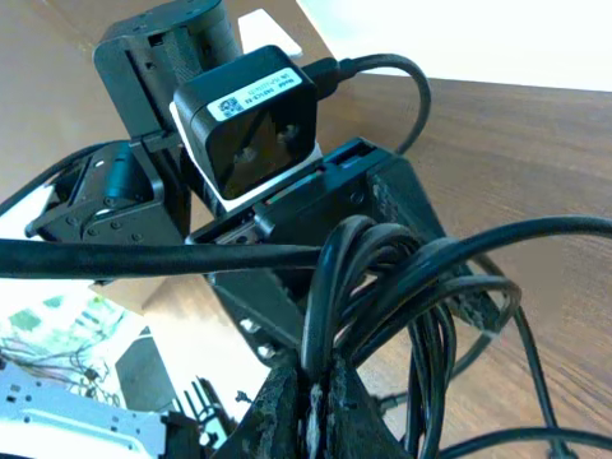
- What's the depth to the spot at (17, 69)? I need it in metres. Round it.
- That's 0.75 metres.
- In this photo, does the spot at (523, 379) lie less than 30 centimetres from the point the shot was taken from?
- No.
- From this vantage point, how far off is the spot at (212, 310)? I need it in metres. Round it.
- It's roughly 0.85 metres from the lens.
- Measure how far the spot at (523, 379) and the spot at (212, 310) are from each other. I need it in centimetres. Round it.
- Estimated: 59 centimetres.
